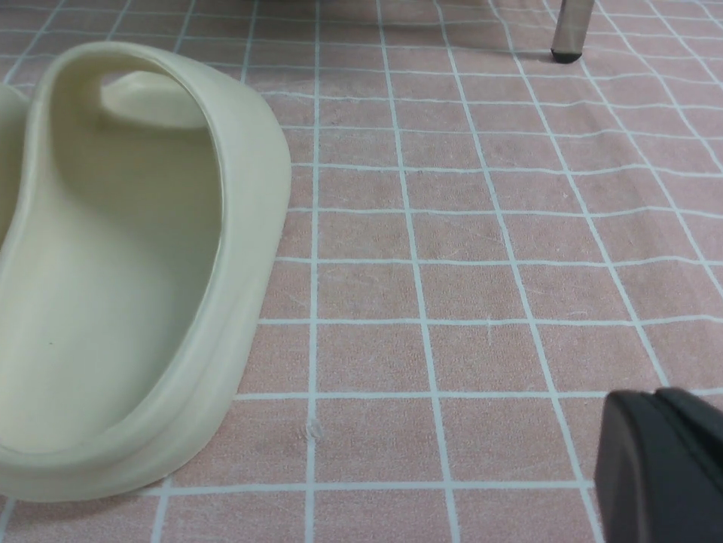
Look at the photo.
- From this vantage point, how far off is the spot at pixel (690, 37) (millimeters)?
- 546 millimeters
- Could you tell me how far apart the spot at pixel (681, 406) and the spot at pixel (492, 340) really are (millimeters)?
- 193 millimeters
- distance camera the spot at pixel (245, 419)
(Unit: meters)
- 0.266 meters
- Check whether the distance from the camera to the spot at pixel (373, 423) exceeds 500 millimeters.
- No
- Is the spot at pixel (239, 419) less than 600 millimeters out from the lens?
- Yes
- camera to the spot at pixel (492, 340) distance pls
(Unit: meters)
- 0.302 meters
